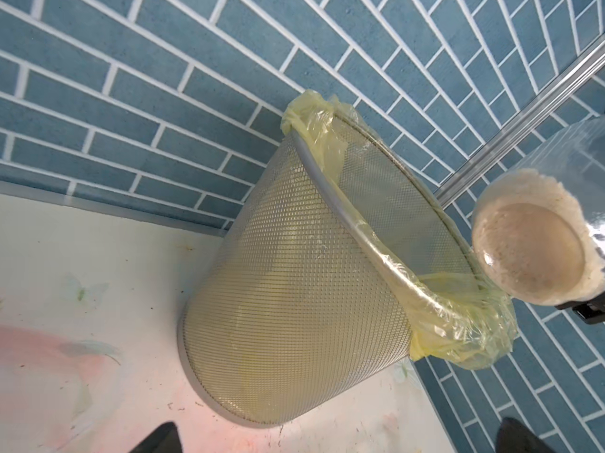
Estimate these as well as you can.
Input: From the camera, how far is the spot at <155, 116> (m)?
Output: 0.420 m.
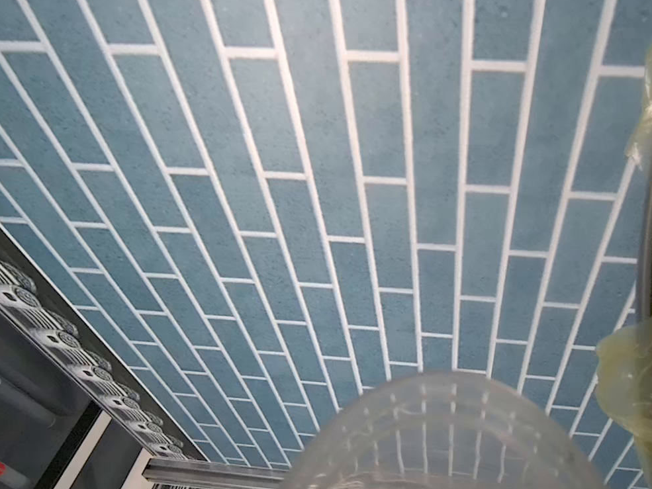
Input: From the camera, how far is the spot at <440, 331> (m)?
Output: 0.458 m.
